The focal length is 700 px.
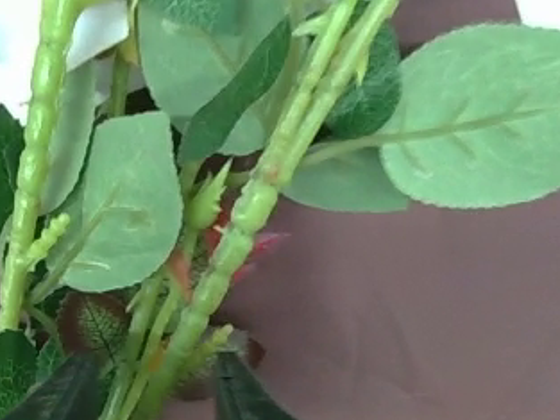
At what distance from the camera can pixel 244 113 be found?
13.0 cm

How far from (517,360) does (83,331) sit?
0.349 ft

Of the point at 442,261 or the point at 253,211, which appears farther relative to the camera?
the point at 442,261

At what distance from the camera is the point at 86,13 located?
0.421 ft

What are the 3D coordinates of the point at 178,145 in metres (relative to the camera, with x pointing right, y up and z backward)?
(-0.020, 0.012, -0.137)

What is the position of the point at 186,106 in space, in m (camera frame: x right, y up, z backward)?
(-0.018, 0.019, -0.132)

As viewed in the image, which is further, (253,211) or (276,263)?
(276,263)

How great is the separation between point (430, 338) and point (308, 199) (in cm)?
4.8

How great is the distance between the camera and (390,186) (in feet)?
0.523

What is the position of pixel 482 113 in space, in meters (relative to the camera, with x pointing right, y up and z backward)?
(0.039, 0.018, -0.145)

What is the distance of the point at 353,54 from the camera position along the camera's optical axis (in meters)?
0.125

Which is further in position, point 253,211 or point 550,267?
point 550,267

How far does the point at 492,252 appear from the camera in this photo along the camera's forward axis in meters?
0.177

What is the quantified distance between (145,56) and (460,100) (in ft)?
0.202

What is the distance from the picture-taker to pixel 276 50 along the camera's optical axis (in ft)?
0.409

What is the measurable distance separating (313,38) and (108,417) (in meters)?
0.087

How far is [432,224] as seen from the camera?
17.6cm

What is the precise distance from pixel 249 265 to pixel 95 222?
2.01 inches

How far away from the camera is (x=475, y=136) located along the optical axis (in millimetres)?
146

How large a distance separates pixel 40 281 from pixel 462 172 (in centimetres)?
8.8

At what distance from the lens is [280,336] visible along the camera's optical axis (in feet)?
0.587
